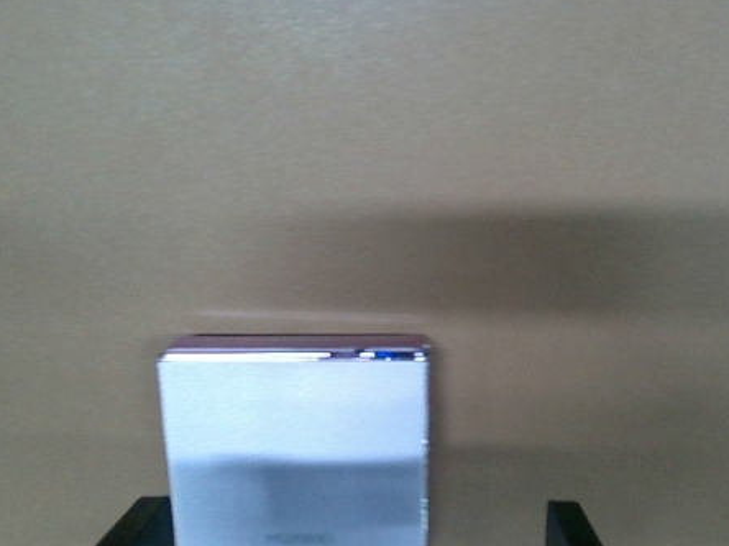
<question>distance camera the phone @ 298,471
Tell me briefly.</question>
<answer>Approximately 17.7cm.</answer>
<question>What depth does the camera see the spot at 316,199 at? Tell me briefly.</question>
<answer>Around 17.9cm.</answer>
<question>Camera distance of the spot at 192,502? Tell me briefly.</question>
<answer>Approximately 18.1cm.</answer>
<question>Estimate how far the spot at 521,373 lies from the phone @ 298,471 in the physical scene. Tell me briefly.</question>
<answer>Straight line: 7.0cm.</answer>
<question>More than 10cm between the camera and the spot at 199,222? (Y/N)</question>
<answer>Y</answer>
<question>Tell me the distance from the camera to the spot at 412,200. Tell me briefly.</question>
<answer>Estimated at 17.7cm.</answer>
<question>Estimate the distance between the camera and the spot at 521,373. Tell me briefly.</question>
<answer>Roughly 18.4cm.</answer>
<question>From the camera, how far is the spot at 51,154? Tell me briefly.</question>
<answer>Roughly 18.4cm from the viewpoint.</answer>
